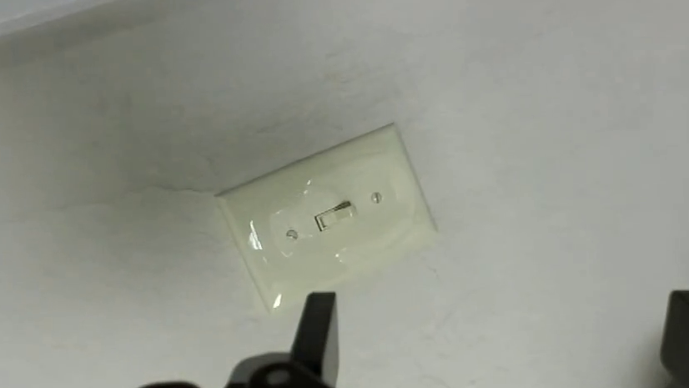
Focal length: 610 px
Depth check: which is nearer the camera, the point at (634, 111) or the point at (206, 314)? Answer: the point at (206, 314)
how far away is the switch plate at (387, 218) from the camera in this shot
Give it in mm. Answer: 400mm
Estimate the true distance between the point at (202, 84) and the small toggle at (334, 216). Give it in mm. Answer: 112mm
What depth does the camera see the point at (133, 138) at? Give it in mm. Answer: 363mm
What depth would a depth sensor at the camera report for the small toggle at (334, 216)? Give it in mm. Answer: 391mm
